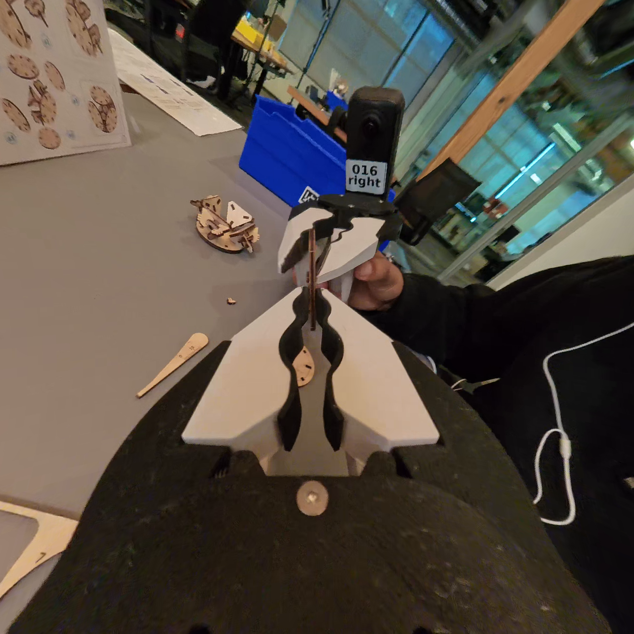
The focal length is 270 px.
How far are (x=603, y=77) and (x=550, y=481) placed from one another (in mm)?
4725

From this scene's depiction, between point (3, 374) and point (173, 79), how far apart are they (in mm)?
682

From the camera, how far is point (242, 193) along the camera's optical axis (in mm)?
391

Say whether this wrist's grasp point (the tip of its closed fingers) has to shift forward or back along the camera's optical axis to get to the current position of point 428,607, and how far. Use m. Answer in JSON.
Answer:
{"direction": "back", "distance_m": 0.114}

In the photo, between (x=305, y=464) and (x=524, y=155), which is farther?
(x=524, y=155)

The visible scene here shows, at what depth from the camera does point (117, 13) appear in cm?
151.1

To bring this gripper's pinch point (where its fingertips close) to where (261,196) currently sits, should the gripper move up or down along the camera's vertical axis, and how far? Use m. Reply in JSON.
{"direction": "up", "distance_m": 0.178}

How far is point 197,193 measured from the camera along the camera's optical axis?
0.319 meters

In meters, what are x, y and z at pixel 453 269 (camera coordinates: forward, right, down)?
(3.813, 1.952, -0.684)

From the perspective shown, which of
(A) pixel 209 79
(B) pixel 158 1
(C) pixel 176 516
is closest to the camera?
(C) pixel 176 516

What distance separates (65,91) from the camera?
0.222 m

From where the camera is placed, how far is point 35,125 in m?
0.206

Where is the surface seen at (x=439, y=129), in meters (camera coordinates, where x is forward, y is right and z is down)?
(4.870, 2.240, -3.425)

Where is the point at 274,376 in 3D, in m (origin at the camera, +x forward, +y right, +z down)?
(0.081, -0.013, 0.018)

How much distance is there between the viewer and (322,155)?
1.323 feet

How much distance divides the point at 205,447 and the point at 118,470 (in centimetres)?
1.8

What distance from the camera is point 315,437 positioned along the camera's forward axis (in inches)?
7.76

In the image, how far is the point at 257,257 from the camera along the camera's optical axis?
30.6 cm

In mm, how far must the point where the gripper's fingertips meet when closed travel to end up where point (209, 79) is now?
2587

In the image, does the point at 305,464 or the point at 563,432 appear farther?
the point at 563,432

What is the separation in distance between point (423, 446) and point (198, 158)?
453 millimetres

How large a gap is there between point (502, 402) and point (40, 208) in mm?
434

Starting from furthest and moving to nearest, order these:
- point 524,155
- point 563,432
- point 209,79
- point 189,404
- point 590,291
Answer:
point 524,155
point 209,79
point 590,291
point 563,432
point 189,404

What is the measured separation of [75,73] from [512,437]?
507 mm

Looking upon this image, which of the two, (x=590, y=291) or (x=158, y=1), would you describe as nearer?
(x=590, y=291)

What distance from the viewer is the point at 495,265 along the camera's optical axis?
4.273 meters

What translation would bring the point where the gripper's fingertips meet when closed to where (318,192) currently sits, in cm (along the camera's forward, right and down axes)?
(28.7, 0.3, -19.1)
